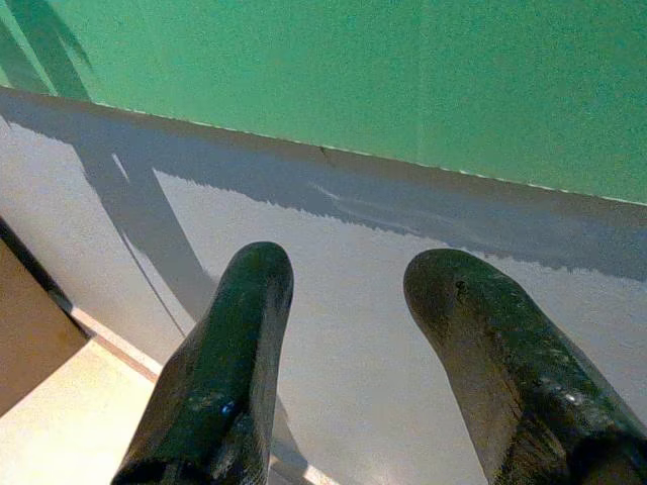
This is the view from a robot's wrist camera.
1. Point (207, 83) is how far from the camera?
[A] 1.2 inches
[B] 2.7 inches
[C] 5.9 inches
C
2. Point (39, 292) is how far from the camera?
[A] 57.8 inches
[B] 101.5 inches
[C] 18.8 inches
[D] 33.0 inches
D
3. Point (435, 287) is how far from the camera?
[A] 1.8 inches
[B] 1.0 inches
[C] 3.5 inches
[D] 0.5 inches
C
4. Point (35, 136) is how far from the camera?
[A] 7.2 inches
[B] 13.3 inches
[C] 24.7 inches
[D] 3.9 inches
B
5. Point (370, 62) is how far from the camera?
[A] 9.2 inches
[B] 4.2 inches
B
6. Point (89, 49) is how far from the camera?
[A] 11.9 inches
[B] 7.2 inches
B
